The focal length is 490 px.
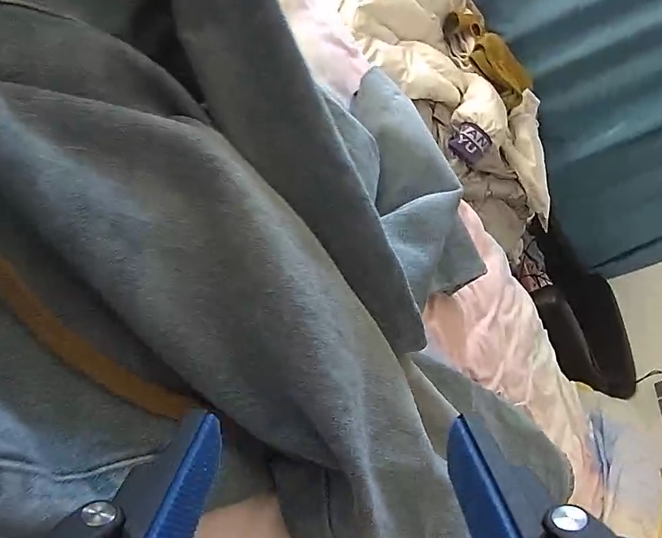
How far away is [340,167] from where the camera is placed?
0.736 ft

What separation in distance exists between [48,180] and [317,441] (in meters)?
0.15

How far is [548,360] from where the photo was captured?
79.2 centimetres

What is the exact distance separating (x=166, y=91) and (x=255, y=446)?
0.582ft

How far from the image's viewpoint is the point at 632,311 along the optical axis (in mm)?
1745

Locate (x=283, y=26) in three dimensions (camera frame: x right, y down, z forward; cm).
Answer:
(-2.2, -11.2, 20.5)

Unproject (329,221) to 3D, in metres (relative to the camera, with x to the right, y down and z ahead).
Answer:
(-0.001, -0.023, 0.235)

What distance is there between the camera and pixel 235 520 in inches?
8.34

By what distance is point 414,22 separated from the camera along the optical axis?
1002mm

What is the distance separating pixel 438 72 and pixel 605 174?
3.173 feet

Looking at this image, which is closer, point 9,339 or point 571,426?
point 9,339

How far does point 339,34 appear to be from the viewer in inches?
19.86

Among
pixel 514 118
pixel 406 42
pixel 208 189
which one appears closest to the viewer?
pixel 208 189

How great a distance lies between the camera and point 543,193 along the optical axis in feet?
3.82

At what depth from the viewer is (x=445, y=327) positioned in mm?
514

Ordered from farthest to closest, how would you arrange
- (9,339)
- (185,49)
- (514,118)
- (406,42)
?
(514,118)
(406,42)
(185,49)
(9,339)

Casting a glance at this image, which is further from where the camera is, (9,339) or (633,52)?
(633,52)

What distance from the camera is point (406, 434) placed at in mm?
244

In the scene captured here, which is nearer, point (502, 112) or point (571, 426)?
point (571, 426)

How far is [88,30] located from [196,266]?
4.78 inches

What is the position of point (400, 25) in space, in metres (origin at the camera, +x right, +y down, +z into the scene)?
(0.154, -0.541, 0.980)

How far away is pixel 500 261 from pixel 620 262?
5.011ft

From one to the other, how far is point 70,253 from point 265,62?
0.12 m
